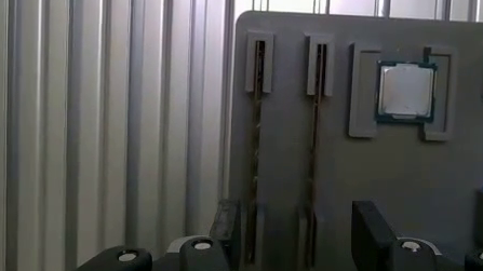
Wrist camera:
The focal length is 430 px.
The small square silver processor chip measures 3 centimetres across.
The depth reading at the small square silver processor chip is 26 centimetres.
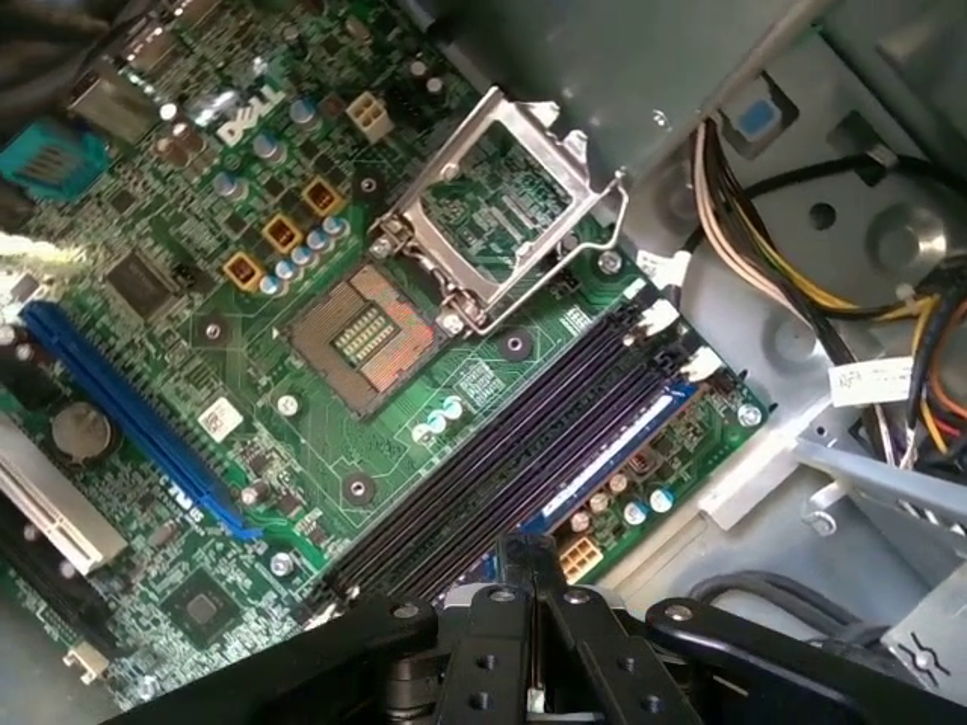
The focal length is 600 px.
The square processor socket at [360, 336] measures 4 centimetres across.
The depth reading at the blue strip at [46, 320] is 20 centimetres.
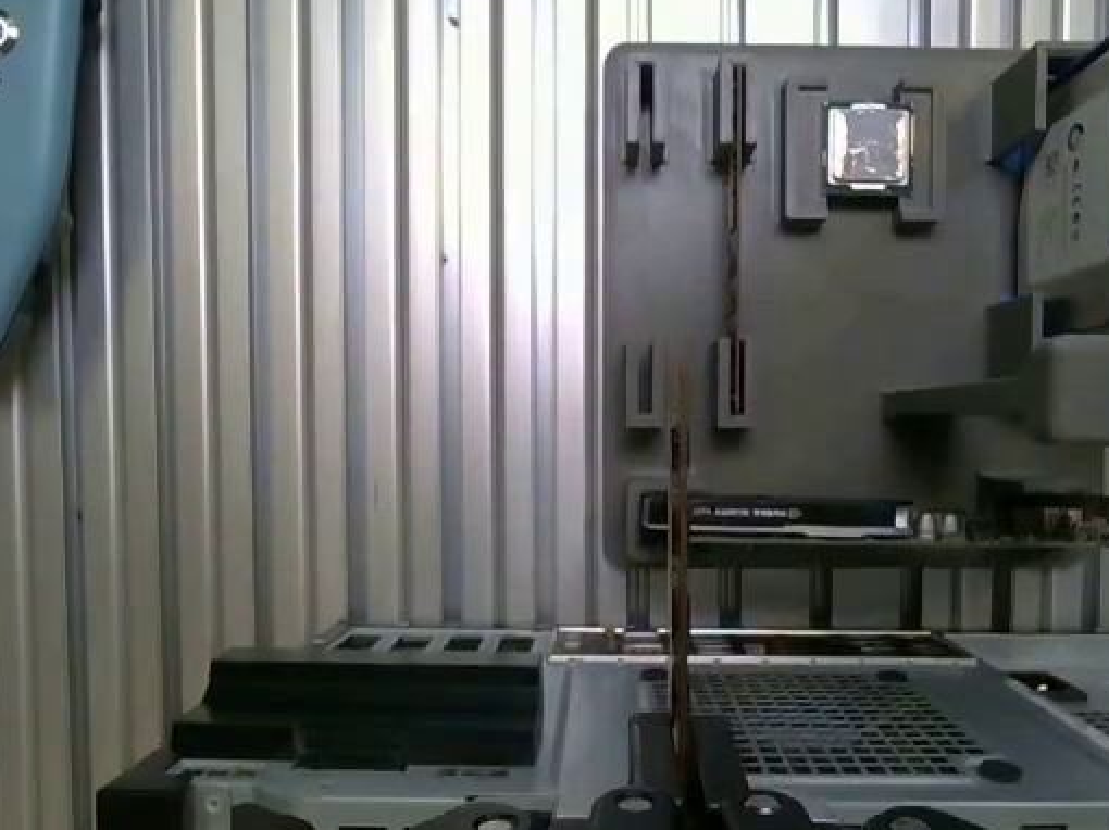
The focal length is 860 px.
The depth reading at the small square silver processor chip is 34 centimetres.
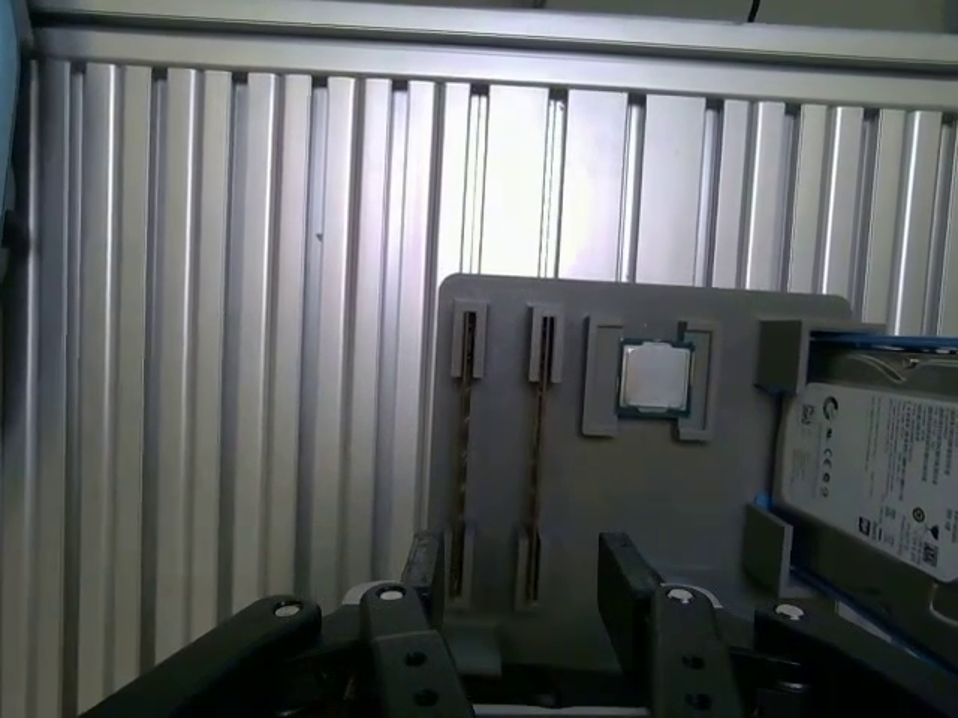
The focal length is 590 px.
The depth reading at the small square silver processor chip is 28 centimetres.
